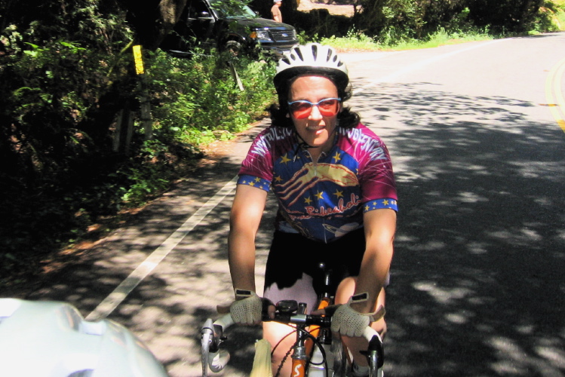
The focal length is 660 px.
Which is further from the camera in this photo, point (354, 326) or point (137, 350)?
point (354, 326)

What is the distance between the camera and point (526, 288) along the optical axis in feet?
17.2

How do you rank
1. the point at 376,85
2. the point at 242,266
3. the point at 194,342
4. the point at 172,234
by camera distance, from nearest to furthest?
the point at 242,266 → the point at 194,342 → the point at 172,234 → the point at 376,85

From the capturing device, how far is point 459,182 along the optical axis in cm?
828

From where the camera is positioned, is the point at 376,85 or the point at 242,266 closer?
the point at 242,266

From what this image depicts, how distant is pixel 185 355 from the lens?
430 centimetres

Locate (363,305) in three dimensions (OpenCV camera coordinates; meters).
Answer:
(0.30, 0.43, 2.44)

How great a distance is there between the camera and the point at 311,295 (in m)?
2.93

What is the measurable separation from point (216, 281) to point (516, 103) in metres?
11.2

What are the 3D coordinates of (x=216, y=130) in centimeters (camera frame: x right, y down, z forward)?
(-118, -104, 1181)

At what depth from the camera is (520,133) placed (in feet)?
37.5

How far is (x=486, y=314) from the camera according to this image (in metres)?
4.81

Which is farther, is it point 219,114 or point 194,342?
point 219,114

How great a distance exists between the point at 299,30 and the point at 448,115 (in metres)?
18.2

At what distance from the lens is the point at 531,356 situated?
422 cm

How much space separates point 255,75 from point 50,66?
25.3ft

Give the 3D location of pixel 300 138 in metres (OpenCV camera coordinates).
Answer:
(0.08, -0.22, 2.90)

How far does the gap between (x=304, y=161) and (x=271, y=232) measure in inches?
151

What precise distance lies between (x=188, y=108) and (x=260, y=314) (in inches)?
348

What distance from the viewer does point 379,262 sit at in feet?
8.52

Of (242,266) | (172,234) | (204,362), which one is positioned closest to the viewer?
(204,362)

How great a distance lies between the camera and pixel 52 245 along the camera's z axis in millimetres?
6648

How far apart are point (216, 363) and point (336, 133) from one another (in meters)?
1.17
